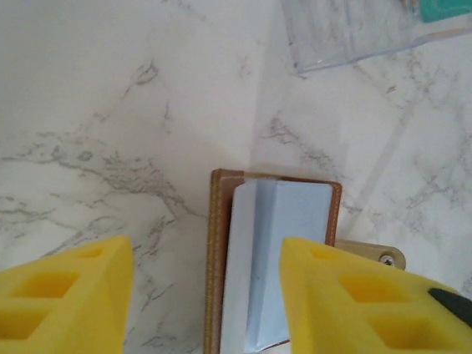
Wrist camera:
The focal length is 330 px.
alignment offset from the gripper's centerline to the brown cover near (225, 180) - 0.4 inches right and 0.9 inches down.
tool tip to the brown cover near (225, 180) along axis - 2.8 inches.
